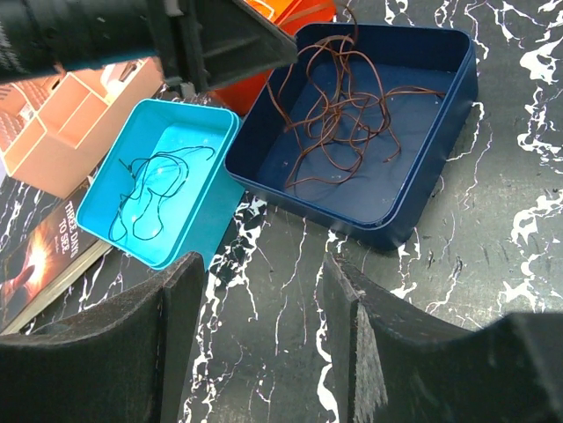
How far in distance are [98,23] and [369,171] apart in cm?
25.0

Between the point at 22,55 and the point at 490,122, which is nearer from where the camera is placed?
the point at 22,55

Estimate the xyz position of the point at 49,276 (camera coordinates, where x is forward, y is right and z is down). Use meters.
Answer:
(0.519, -0.319, 0.089)

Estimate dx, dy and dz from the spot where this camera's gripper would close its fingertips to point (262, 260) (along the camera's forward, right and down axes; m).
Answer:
(0.237, -0.011, 0.030)

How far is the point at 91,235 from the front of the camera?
50.3 cm

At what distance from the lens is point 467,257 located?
29.8 cm

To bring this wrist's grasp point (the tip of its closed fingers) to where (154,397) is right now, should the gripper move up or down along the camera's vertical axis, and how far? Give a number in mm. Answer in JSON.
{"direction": "down", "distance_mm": 24}

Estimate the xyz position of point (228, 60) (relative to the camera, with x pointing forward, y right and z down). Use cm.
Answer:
(25.6, -3.6, -10.1)

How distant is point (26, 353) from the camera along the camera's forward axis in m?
0.04

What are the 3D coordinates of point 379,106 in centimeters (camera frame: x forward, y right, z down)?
(38.7, 9.9, -10.6)

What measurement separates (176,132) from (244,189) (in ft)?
0.54

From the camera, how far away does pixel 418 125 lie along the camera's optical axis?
358 mm

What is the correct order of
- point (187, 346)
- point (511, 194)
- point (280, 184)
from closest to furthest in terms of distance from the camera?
1. point (187, 346)
2. point (511, 194)
3. point (280, 184)

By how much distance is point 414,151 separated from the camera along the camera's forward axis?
350 millimetres

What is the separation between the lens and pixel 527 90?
32.4cm

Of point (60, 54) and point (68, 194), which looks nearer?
point (60, 54)

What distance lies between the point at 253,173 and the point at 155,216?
0.495ft

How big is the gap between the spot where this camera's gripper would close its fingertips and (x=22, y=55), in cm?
17.3

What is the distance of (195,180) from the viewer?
0.47 metres

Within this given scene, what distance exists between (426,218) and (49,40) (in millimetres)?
292

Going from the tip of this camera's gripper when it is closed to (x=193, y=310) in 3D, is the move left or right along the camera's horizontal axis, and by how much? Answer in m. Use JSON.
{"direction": "left", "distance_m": 0.021}

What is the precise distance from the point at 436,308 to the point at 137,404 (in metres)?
0.27

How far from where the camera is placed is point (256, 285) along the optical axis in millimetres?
378

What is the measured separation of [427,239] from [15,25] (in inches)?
12.16

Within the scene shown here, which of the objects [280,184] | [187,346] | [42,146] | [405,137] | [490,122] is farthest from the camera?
[42,146]

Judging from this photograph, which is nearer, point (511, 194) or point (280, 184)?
point (511, 194)

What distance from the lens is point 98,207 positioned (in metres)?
0.49
